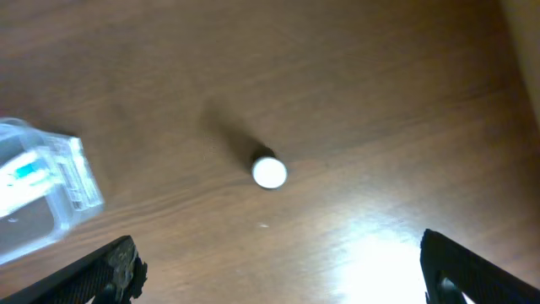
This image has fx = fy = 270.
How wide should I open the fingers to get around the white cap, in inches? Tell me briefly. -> roughly 1.4 in
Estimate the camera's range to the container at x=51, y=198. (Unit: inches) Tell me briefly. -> The container at x=51, y=198 sits about 10.9 in away.
